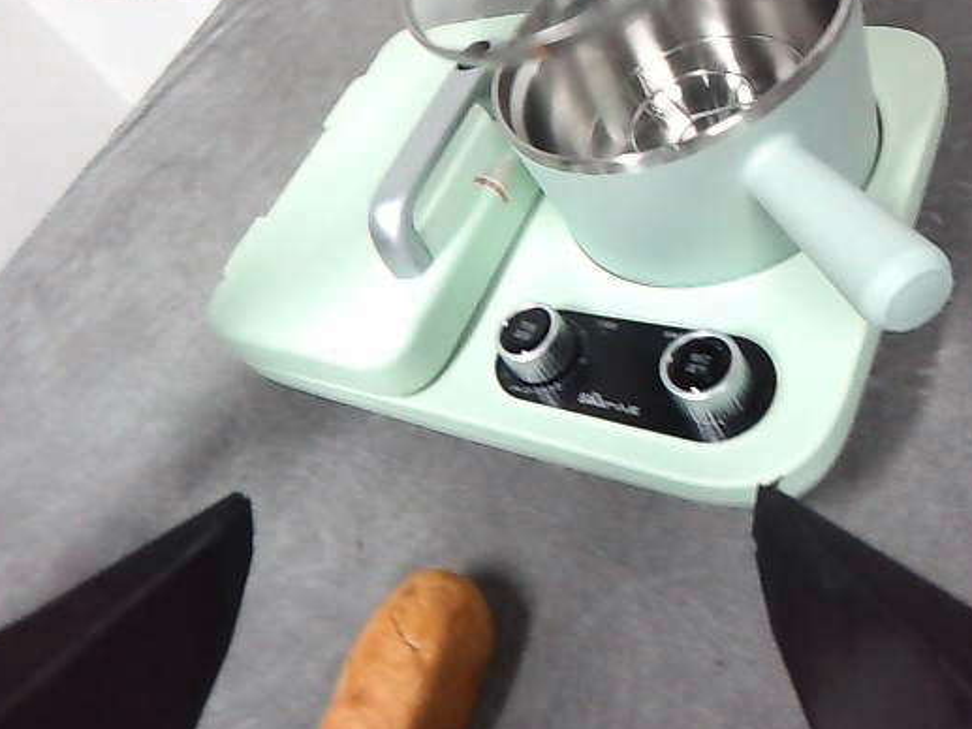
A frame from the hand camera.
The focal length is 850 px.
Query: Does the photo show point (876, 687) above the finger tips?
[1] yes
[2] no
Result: 2
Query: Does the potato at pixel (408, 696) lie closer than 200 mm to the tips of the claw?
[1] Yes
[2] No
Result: 2
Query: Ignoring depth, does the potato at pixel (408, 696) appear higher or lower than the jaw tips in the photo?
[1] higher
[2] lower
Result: 2
